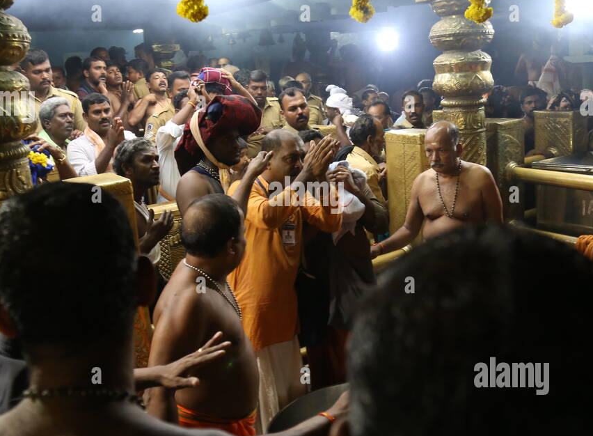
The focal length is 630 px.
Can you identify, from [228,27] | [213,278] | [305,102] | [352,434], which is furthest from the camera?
[228,27]

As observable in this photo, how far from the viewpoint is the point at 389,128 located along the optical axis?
6.84 m

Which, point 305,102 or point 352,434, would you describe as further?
point 305,102

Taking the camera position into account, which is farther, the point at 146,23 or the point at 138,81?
the point at 146,23

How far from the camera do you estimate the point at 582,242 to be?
15.8ft

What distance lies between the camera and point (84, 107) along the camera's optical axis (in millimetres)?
5502

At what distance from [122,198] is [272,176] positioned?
965mm

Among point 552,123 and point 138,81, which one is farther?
point 138,81

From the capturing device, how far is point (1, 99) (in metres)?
2.50

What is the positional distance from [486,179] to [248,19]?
993cm

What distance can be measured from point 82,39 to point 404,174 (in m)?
7.93

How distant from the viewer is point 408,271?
0.69 metres

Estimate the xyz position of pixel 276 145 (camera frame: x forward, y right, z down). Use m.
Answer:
(3.49, -0.11, -0.40)

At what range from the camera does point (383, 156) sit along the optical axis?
677 cm

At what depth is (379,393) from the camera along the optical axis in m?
0.65

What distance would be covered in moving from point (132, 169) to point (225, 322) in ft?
5.67

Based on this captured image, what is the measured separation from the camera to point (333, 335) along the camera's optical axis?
374 centimetres

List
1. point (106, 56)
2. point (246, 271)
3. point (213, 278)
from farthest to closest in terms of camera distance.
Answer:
point (106, 56) → point (246, 271) → point (213, 278)

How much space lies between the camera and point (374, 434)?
657mm

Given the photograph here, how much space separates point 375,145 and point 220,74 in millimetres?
1423

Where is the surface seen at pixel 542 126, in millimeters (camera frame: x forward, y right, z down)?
(6944, 2726, -1013)

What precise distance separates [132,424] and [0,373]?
75 centimetres

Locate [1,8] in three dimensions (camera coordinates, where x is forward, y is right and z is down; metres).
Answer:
(2.54, -1.18, -0.83)
